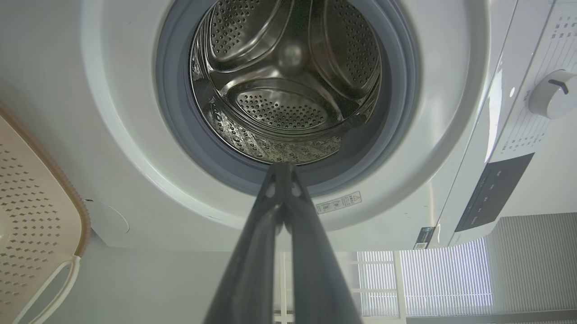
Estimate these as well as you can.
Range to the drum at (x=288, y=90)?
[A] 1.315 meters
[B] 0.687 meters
[B]
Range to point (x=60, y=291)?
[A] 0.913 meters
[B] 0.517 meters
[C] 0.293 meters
[C]
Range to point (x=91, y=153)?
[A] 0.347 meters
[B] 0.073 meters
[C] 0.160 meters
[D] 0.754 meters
[A]
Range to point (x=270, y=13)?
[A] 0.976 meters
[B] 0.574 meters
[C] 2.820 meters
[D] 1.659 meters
[B]
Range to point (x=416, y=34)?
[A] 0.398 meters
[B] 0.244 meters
[B]
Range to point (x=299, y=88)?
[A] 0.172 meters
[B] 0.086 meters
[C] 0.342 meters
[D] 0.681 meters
[D]
